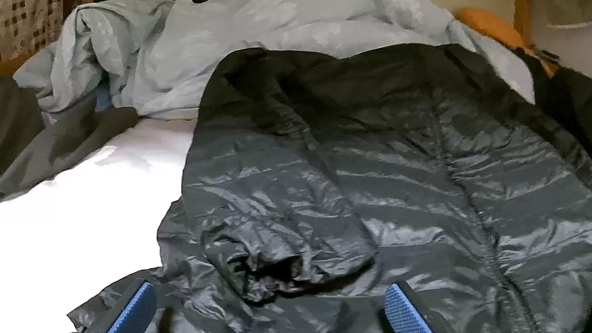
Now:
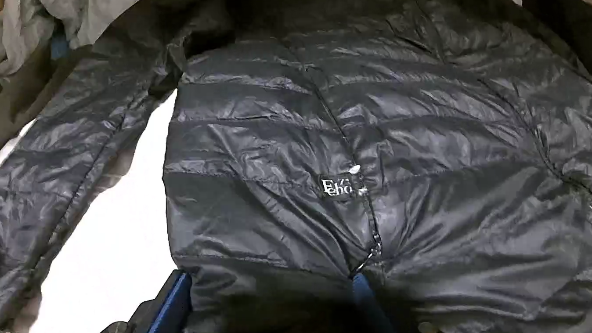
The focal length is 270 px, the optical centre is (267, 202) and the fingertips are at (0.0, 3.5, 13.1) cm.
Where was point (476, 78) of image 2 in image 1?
[458, 183]
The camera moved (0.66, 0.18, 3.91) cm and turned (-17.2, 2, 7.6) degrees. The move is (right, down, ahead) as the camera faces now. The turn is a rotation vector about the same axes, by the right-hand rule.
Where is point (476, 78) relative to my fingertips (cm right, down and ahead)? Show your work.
In image 1: (458, 183)
Lens distortion: too large to triangulate
Estimated depth ≈ 18.3 cm
Right of the camera ≈ 20.3 cm
Down from the camera ≈ -12.1 cm
Offset = (right, down, depth) − fingertips = (20.3, -12.1, 18.3) − (0.0, 3.5, 13.1) = (20.3, -15.6, 5.2) cm
Would closing now pinch that exact spot? no
